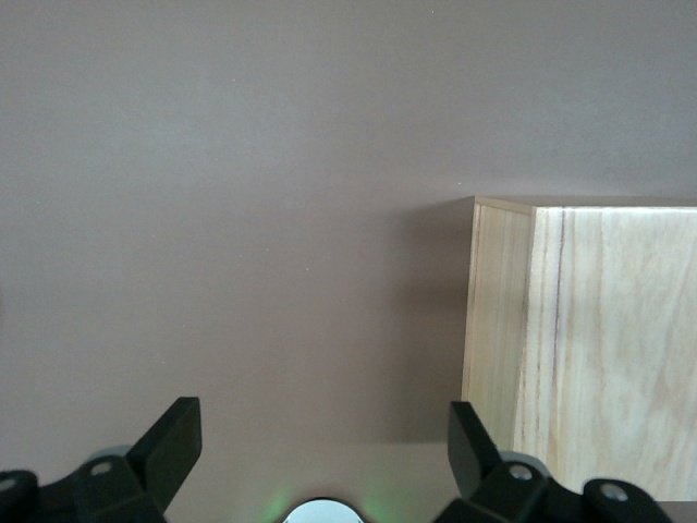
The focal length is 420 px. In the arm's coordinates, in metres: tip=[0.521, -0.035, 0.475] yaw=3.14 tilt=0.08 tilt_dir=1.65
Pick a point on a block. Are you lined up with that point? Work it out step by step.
Block: pixel (579, 373)
Spot straight below the gripper: (342, 253)
Offset right in the image ~ 0.258 m
Offset up in the image ~ -0.109 m
Image right, in the arm's axes = (cos(yaw), sin(yaw)) = (cos(3.14), sin(3.14)) = (-1.000, 0.002)
Image up, in the arm's axes = (-sin(yaw), cos(yaw)) = (-0.002, -1.000)
Move = offset right * image right + offset up * image up = 0.258 * (-1.000, 0.002) + (-0.109) * (-0.002, -1.000) = (-0.258, 0.110) m
New position = tip + move = (0.521, -0.035) + (-0.258, 0.110) = (0.263, 0.075) m
Distance to move = sqrt((-0.258)**2 + 0.110**2) = 0.280 m
Lined up (within 0.02 m)? 0.280 >= 0.02, so no
